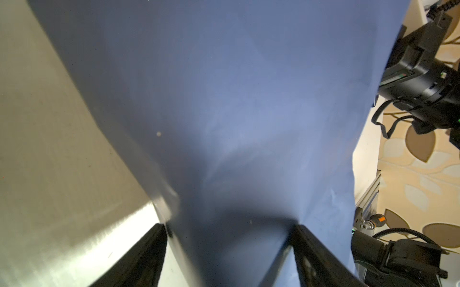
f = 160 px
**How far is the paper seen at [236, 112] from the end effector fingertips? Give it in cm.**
About 7.4 cm.

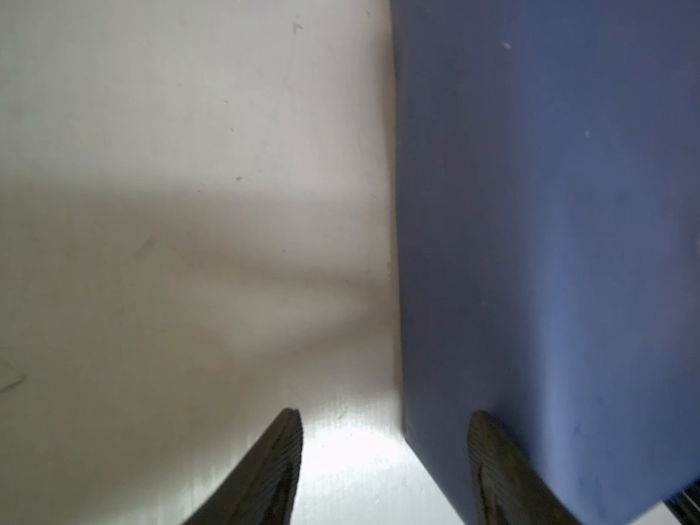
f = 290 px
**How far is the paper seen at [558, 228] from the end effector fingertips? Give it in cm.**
About 8.1 cm.

